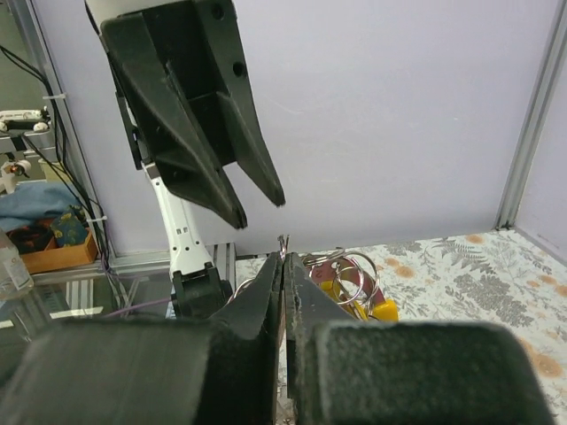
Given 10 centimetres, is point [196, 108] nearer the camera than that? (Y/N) N
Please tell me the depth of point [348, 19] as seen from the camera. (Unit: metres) 0.661 metres
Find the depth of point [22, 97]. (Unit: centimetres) 192.1 centimetres
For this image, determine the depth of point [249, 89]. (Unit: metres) 0.193 metres
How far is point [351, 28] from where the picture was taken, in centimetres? 66.9 centimetres
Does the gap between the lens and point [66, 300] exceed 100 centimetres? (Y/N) N
